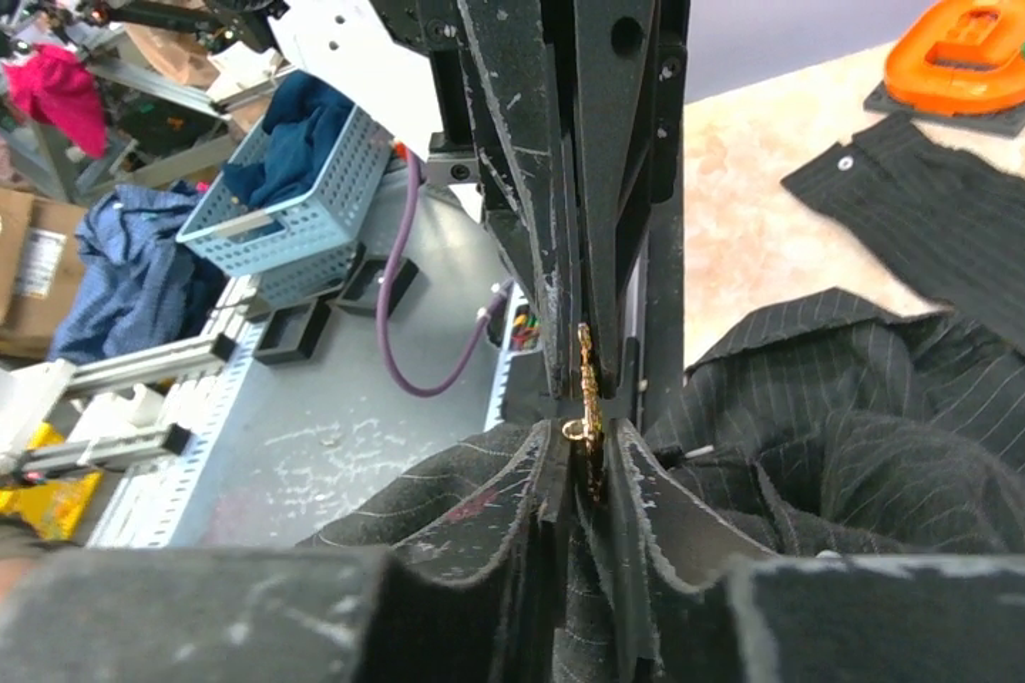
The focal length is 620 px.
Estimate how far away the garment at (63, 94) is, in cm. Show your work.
Physical span ≈ 26.5 cm
Edges: (45, 123), (82, 66)
Apparent span = √((82 - 45)² + (123 - 66)²) = 68 px
Depth = focal length × physical span / apparent span = 620 × 26.5 / 68 = 241.6 cm
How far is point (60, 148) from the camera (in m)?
2.65
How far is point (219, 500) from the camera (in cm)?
58.6
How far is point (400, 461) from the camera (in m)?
0.52
